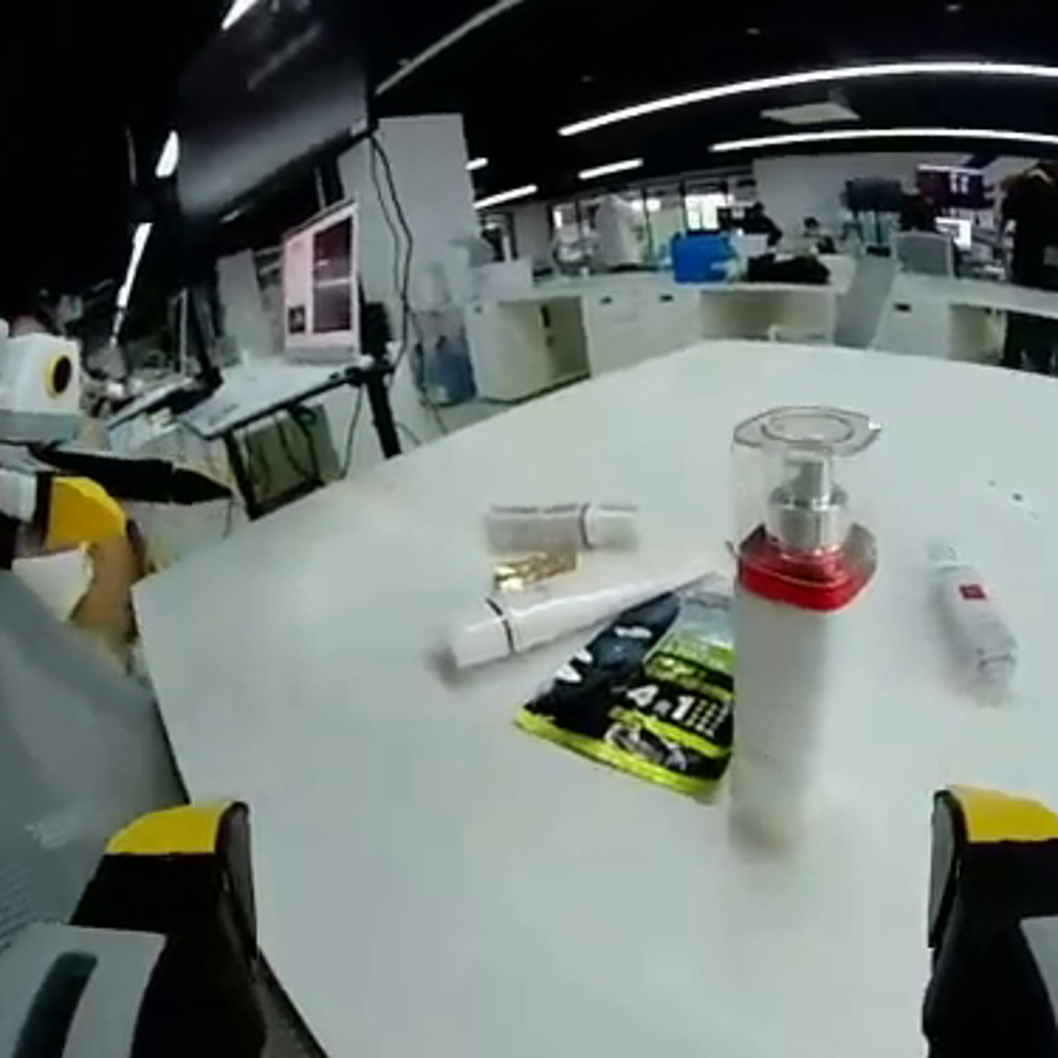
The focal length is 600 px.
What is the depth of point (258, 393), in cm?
76.5
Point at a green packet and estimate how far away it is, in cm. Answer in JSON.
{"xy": [639, 703], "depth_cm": 30.2}
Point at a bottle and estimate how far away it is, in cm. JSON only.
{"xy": [802, 543], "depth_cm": 16.4}
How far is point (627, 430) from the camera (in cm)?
73.9
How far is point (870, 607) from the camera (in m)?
0.35
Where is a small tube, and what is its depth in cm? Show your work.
Location: (514, 526)
Edges: (486, 530), (636, 524)
Size in pixels = √((636 − 486)² + (530 − 524)²) = 150 px
Actual size ≈ 12.3 cm
Depth = focal length × actual size / size in pixels = 600 × 12.3 / 150 = 49.2 cm
